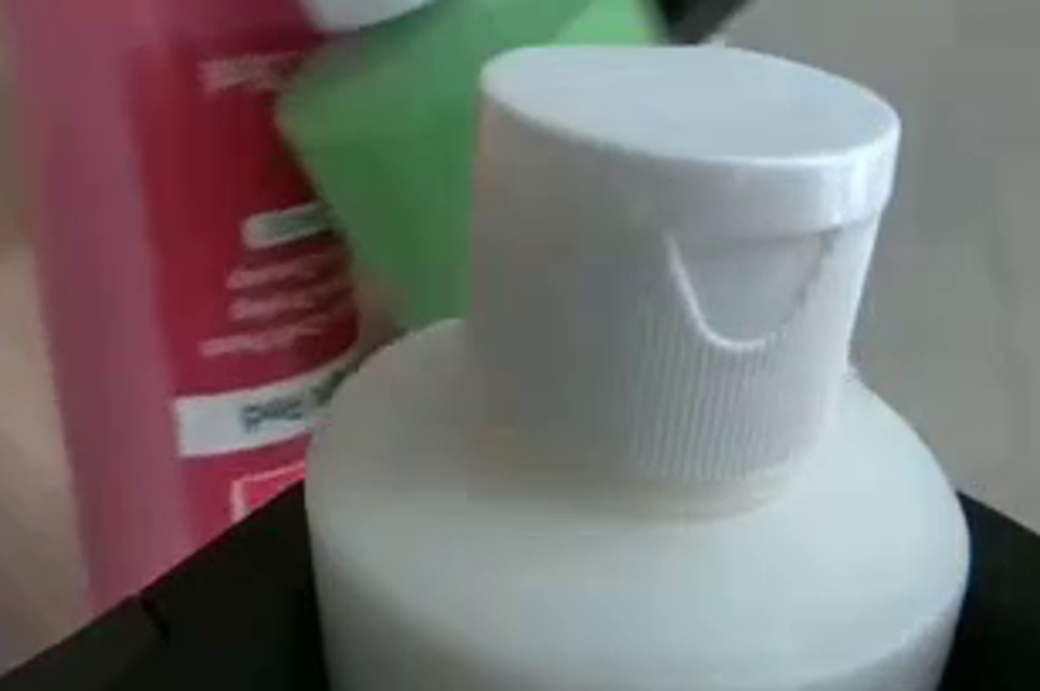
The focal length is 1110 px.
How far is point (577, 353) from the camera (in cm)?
6.8
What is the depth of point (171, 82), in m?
0.146
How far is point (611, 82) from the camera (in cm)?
7.4
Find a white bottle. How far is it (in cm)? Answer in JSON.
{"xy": [631, 567], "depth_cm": 7.0}
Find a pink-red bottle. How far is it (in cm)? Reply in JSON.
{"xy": [171, 232], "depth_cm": 15.0}
